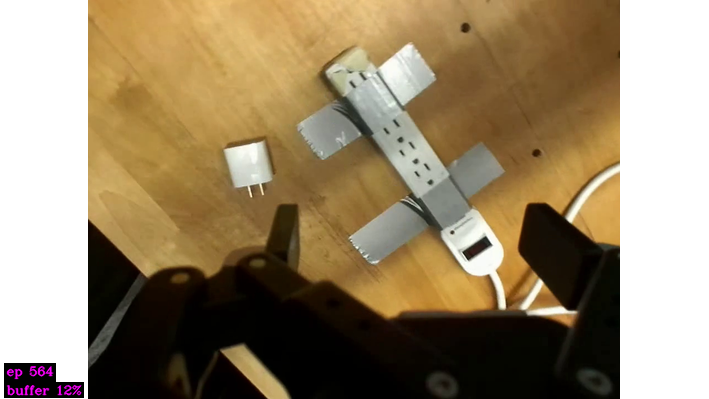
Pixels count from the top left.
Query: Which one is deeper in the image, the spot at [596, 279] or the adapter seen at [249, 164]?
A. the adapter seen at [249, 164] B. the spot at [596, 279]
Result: A. the adapter seen at [249, 164]
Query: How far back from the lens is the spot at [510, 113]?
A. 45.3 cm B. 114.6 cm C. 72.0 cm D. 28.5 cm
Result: A. 45.3 cm
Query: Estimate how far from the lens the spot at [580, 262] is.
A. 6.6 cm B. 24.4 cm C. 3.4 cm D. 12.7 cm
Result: D. 12.7 cm
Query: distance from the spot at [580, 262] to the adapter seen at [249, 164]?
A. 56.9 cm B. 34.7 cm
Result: B. 34.7 cm
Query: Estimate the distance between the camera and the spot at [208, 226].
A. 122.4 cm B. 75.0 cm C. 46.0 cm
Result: C. 46.0 cm
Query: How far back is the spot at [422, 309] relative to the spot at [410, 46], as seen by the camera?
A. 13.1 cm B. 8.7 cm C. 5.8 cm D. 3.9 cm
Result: B. 8.7 cm
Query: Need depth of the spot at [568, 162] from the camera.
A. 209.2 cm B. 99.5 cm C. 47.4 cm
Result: C. 47.4 cm
